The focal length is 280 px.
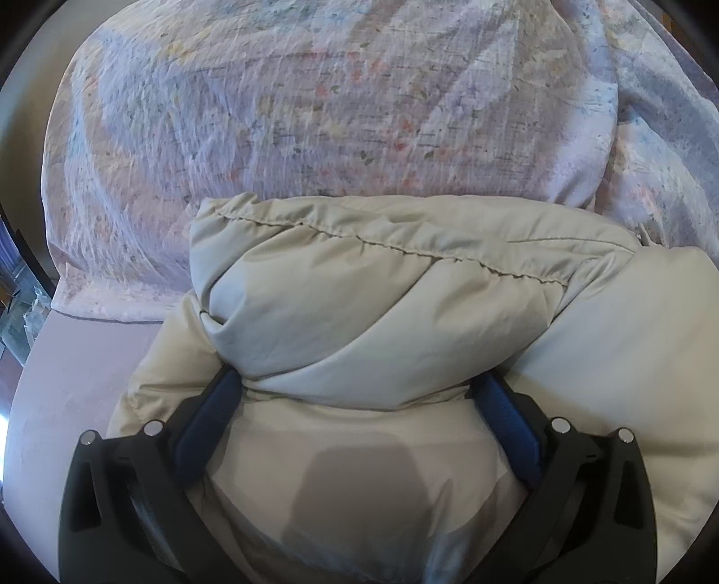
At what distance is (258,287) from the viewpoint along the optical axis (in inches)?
3.39

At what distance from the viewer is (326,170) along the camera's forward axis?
0.124m

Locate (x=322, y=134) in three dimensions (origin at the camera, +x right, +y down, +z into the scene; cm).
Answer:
(-1.6, -7.5, 11.4)

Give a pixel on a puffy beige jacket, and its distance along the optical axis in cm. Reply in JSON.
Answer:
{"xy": [369, 315], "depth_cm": 9.1}

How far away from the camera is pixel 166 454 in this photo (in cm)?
5.3

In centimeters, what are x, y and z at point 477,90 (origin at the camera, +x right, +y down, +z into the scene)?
(6.2, -10.5, 10.5)

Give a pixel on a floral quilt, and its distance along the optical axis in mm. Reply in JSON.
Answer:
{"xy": [337, 99], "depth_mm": 105}

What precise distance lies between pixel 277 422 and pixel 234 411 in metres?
0.018

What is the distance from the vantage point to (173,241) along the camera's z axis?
0.149 m

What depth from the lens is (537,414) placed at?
0.071 m

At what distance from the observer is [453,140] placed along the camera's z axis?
11.7 cm

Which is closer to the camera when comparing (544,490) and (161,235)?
(544,490)

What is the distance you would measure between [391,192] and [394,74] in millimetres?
62

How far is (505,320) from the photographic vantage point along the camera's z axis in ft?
0.295

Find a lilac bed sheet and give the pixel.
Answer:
[72, 369]

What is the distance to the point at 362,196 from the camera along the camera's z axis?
0.131 m

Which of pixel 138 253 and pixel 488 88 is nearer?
pixel 488 88

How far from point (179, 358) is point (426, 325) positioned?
97 mm

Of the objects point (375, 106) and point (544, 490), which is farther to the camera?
point (375, 106)

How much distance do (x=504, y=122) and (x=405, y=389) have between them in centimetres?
14.3
